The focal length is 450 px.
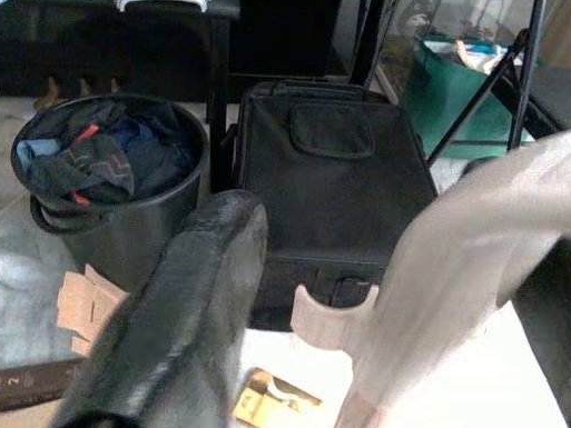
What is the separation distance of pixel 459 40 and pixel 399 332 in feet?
4.272

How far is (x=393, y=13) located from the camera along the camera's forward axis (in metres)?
0.915

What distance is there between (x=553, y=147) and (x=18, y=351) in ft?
2.899

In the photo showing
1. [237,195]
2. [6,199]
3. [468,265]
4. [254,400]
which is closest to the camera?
[468,265]

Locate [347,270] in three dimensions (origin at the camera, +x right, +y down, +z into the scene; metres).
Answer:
(0.094, 0.084, 0.667)

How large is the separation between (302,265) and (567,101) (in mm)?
564

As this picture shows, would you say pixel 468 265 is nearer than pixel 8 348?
Yes

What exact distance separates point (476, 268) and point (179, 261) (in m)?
0.045

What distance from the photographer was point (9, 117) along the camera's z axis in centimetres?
109.5

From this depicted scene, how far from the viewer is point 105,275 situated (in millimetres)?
786

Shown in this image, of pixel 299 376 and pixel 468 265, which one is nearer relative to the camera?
pixel 468 265

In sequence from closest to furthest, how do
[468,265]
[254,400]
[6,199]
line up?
[468,265]
[254,400]
[6,199]

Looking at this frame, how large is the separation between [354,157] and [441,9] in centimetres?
73.4

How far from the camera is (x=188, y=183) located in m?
0.684

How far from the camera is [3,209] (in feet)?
3.040

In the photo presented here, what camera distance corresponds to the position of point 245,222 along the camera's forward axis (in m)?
0.083

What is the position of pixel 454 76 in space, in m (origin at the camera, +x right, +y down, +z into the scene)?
(0.417, -0.341, 1.067)

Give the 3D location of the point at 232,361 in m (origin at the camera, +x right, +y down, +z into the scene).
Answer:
(-0.009, 0.024, 0.075)

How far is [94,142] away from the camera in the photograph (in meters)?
0.696

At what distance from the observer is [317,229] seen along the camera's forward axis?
2.252ft

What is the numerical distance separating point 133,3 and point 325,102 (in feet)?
1.475

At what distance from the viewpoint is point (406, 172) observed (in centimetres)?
81.6
